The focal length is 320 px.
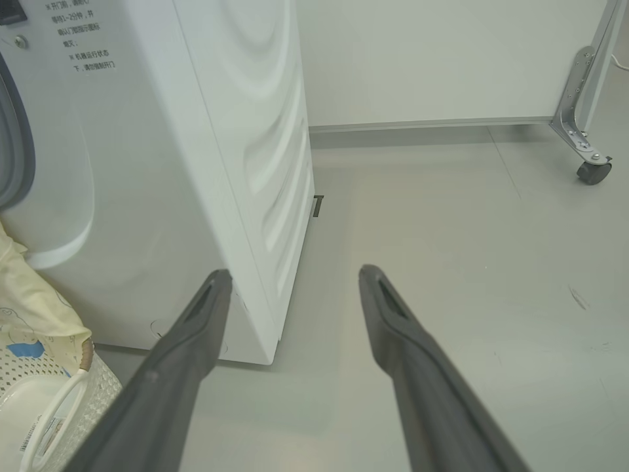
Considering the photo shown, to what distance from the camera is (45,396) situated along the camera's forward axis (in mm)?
472

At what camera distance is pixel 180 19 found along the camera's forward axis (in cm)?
21.1

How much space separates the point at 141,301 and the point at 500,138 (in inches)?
35.44

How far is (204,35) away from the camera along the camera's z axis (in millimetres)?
241

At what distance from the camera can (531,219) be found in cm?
64.5

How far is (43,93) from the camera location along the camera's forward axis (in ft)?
0.728

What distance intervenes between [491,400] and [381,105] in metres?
0.629

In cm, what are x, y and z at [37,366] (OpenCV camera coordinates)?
(-42.6, 20.2, 46.6)

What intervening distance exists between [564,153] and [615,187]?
0.464 feet

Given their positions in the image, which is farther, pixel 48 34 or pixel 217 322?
pixel 48 34

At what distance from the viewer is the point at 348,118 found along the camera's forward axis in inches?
31.10

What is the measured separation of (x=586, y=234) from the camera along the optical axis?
60.9 cm

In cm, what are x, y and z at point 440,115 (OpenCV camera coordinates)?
(30.2, -28.7, 78.3)

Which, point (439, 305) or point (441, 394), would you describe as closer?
point (441, 394)

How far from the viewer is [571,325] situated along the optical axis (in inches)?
19.22

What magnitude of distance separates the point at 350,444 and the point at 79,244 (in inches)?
15.27

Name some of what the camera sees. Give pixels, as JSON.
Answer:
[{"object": "grey ring", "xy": [11, 130]}]

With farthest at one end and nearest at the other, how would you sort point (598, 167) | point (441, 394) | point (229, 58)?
point (598, 167) → point (229, 58) → point (441, 394)
